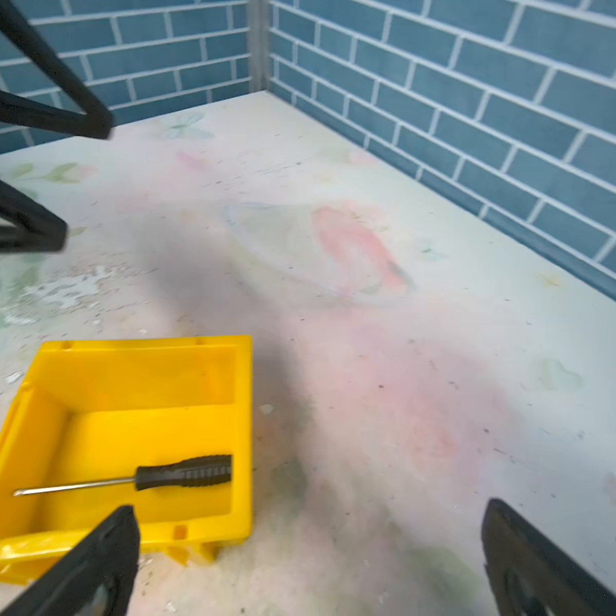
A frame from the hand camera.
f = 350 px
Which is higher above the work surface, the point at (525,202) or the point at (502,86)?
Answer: the point at (502,86)
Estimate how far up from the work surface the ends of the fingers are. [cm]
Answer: 17.5cm
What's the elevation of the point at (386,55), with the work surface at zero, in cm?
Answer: 12.4cm
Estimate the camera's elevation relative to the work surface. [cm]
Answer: 28.0cm
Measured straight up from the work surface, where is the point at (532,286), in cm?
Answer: 0.0cm
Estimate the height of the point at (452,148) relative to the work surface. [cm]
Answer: 5.1cm
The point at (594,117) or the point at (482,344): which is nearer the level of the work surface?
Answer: the point at (482,344)
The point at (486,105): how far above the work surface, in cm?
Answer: 11.4cm
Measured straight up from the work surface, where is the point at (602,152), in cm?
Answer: 11.6cm
